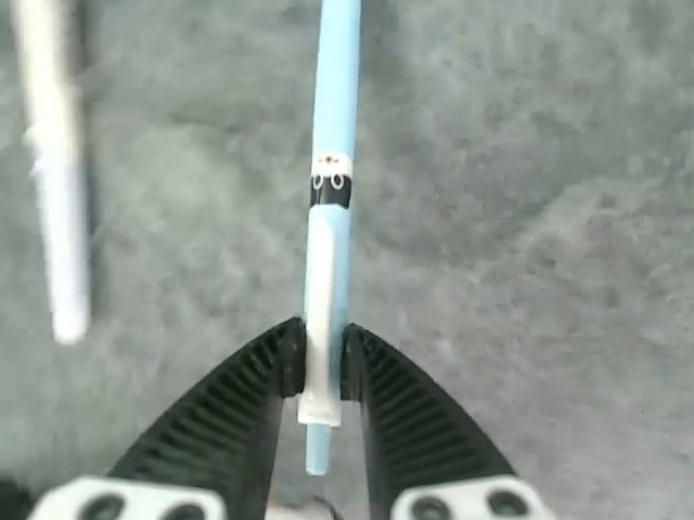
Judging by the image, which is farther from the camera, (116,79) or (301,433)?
(301,433)

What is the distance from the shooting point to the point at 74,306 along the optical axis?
19.3 cm

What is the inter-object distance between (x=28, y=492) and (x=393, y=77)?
0.823 ft

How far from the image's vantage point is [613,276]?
0.191 m

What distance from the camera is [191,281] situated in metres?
0.192

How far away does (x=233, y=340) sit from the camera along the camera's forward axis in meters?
0.202

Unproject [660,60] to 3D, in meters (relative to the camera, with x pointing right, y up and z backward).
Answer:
(0.105, 0.064, -0.161)

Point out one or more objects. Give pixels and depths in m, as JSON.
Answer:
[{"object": "blue pen", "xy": [334, 130], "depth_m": 0.132}]

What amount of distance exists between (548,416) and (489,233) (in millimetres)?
92

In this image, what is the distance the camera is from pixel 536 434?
0.220 metres

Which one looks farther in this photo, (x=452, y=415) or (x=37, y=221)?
(x=37, y=221)

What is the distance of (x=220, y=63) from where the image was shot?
0.162m

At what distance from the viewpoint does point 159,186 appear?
0.583 feet

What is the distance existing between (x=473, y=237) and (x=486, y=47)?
0.216 feet

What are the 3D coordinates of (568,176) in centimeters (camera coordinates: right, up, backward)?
(8.1, 2.8, -17.6)

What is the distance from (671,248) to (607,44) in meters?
0.081

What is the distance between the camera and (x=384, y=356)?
0.117 m

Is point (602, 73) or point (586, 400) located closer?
point (602, 73)
